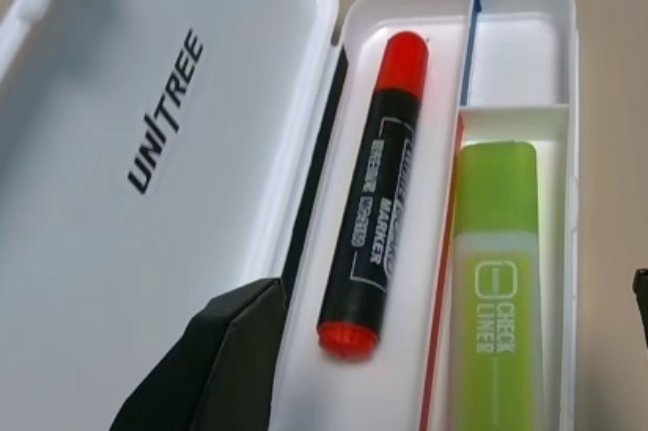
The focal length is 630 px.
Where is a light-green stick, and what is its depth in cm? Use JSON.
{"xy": [494, 320], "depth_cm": 16.6}
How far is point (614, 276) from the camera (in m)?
0.181
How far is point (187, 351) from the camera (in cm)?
9.4
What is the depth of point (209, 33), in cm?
18.0
